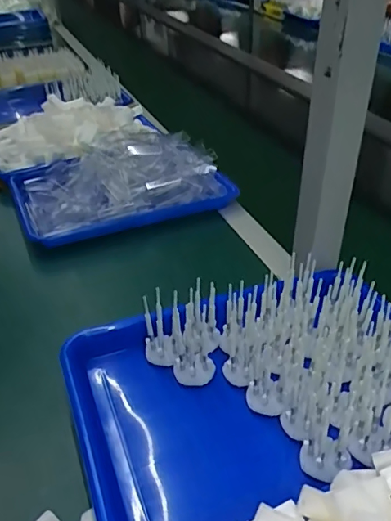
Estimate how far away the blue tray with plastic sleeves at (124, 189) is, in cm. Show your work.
Endpoints: (14, 204), (215, 158)
Real size ≈ 32.3 cm
Size in pixels = √((215 - 14)² + (204 - 158)²) = 206 px
Focal length ≈ 490 px
Depth = focal length · real size / size in pixels = 490 · 32.3 / 206 = 76.8 cm
